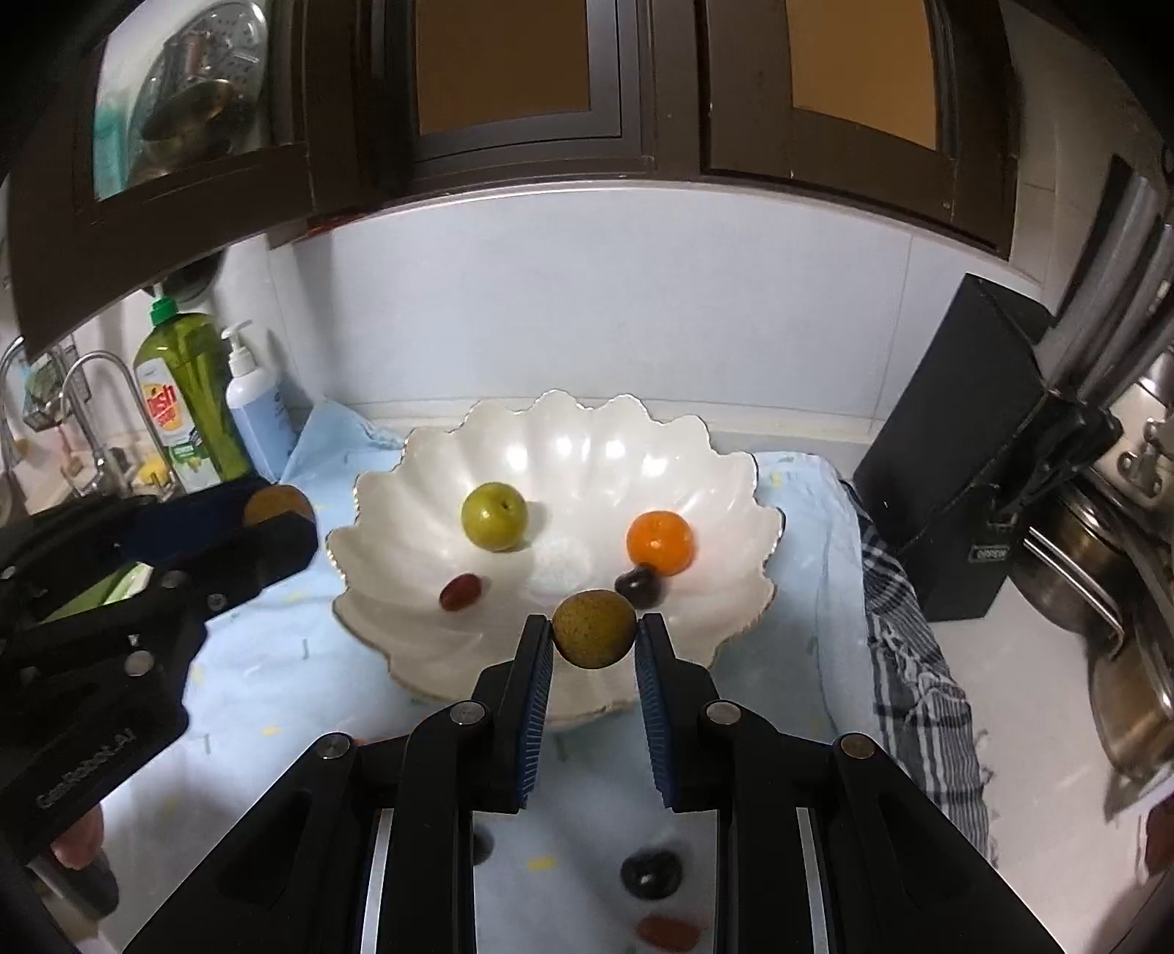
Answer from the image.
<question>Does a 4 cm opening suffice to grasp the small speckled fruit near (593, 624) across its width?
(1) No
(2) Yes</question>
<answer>(2)</answer>
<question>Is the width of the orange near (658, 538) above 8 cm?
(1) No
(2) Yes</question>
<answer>(1)</answer>
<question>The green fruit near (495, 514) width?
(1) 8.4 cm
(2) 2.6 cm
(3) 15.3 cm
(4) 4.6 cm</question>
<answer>(4)</answer>
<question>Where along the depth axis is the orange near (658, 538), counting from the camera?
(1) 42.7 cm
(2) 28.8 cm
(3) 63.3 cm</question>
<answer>(2)</answer>
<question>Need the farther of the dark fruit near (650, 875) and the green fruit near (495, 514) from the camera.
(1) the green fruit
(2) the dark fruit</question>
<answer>(1)</answer>
